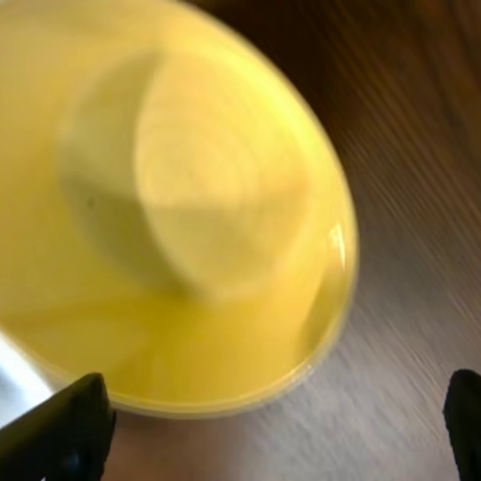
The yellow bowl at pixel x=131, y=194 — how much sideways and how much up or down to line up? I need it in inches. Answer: 2.2 to the left, 0.7 up
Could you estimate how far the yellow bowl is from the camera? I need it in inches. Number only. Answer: 6.2
